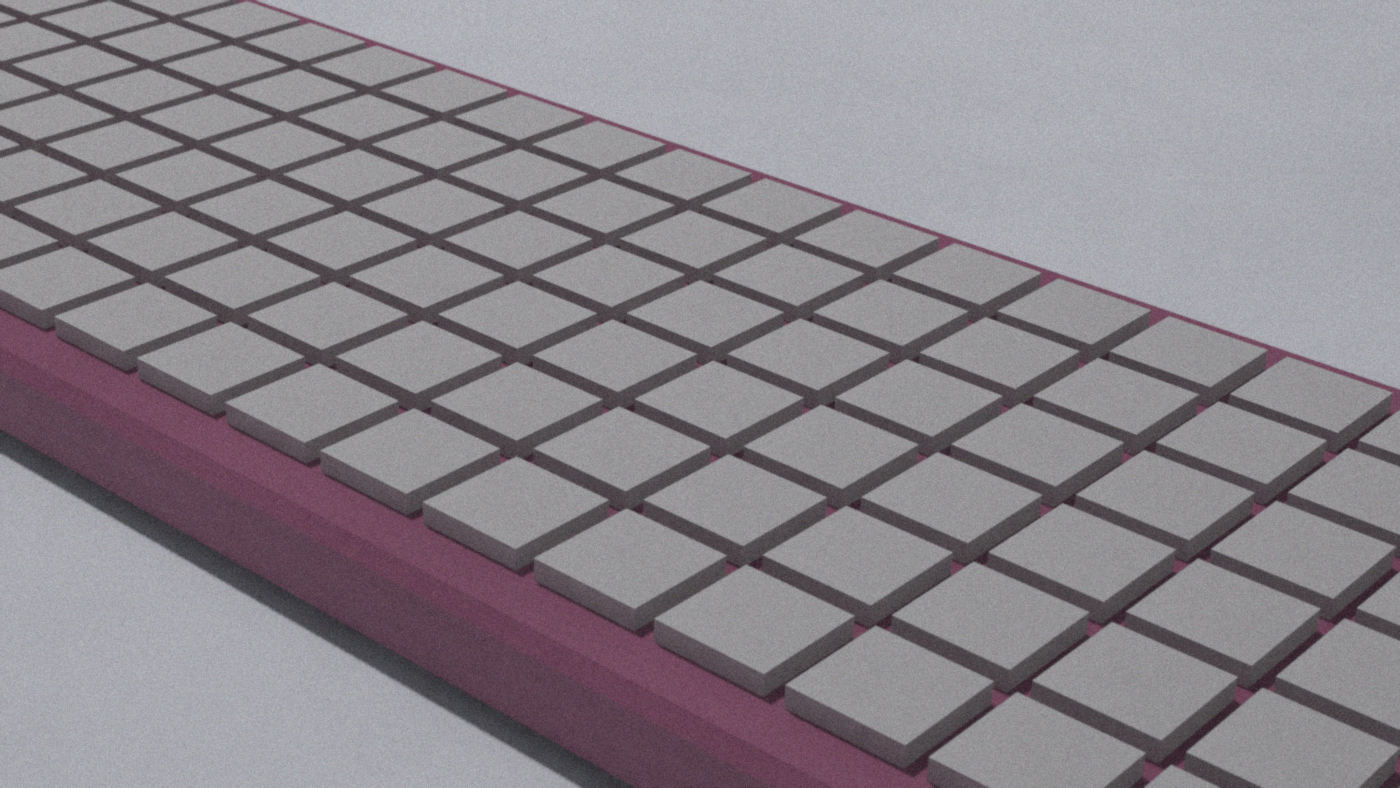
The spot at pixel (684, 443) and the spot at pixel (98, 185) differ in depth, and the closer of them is the spot at pixel (684, 443).
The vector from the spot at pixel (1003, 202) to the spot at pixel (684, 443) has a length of 0.14 meters.
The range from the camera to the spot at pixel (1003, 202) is 0.41 meters.
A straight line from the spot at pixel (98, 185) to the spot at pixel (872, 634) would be 0.17 meters long.
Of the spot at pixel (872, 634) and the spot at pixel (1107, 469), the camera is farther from the spot at pixel (1107, 469).
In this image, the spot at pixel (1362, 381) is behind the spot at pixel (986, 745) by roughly 0.08 meters.
